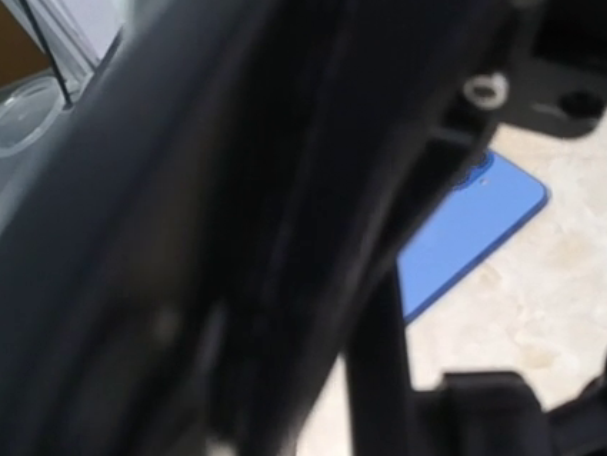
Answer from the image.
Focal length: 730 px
How far is the spot at 563,370 from me, looking through this camera? (in millimeters) Reply in plain English. Answer: The spot at 563,370 sits about 371 millimetres away.
Does the gap between the lens and the spot at 269,399 exceed 100 millimetres? Write 1 for yes and 0 for no. Answer: 0
Tell me how far into the scene the spot at 480,130 sits, measured from the camera. (in millimeters) Reply in plain English. Answer: It's about 106 millimetres away.
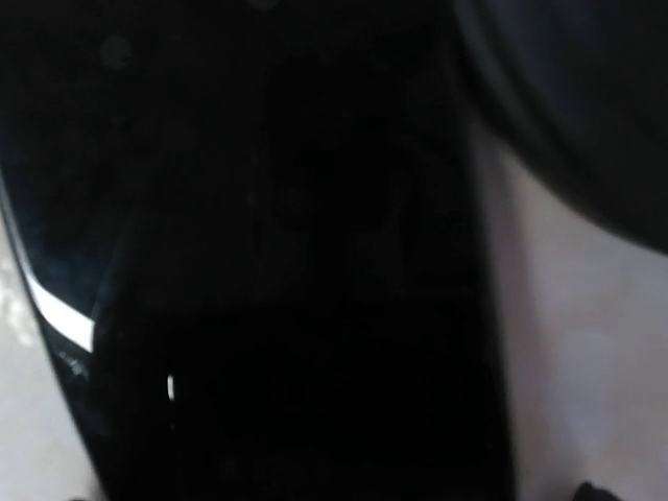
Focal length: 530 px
How far is the spot at 431,118 from me, looking through this camera? (in millimeters) Reply in plain English. Answer: The spot at 431,118 sits about 73 millimetres away.
Does the gap between the lens and the spot at 505,157 exceed 30 millimetres? Write 1 for yes and 0 for no. Answer: 1
Tell me how far into the scene the spot at 468,240 sits, measured from the camera. (in millimeters) Reply in plain English. Answer: It's about 78 millimetres away.
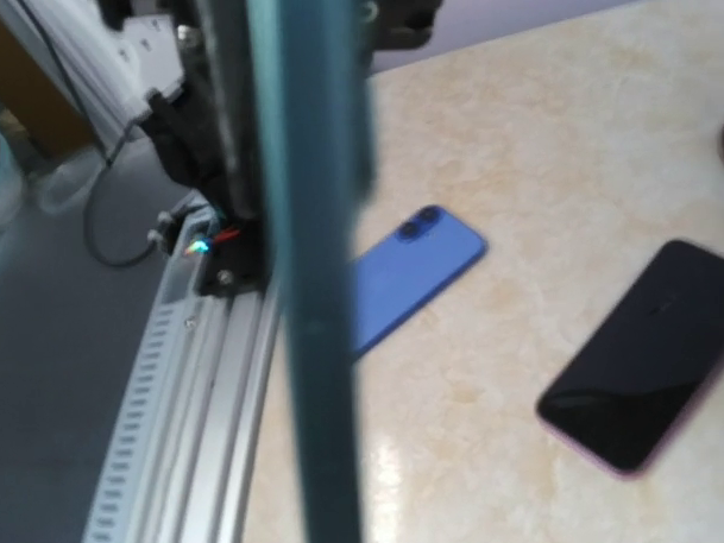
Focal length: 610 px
How far is the spot at 390,258 from me, looking through this camera? (in millimeters) Reply in plain English. Answer: The spot at 390,258 sits about 442 millimetres away.
Does the gap between the lens and the spot at 95,314 exceed 1000 millimetres? Write 1 for yes and 0 for no. Answer: 0
Tell me how far into the scene the spot at 409,308 sits, measured from the camera. (in millimeters) Reply in plain English. Answer: It's about 408 millimetres away.
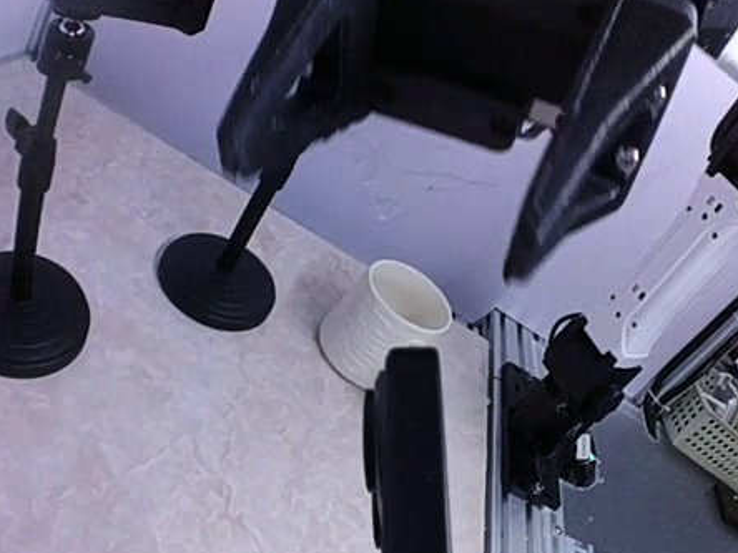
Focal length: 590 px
How far is the spot at 511,422 from me, looking through this camera? (in millimeters) Reply in plain English. Answer: The spot at 511,422 sits about 595 millimetres away.
Does the gap between the lens and the spot at 602,19 exceed 70 millimetres? Write 1 for yes and 0 for no. Answer: 1
Tell me how far into the scene the spot at 732,284 sits, measured from the camera. (in millimeters) Reply in plain English. Answer: It's about 704 millimetres away.
